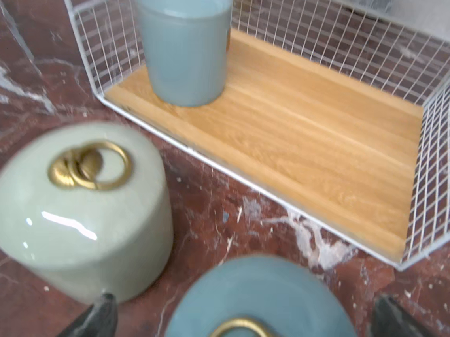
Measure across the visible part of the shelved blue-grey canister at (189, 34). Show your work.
Actual span ≈ 7.6 cm
Edge pixels: (142, 41), (229, 29)
Apparent span = √((229 - 142)² + (41 - 29)²) = 88 px
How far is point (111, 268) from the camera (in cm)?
11.9
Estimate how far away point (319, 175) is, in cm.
23.2
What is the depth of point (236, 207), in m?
0.22
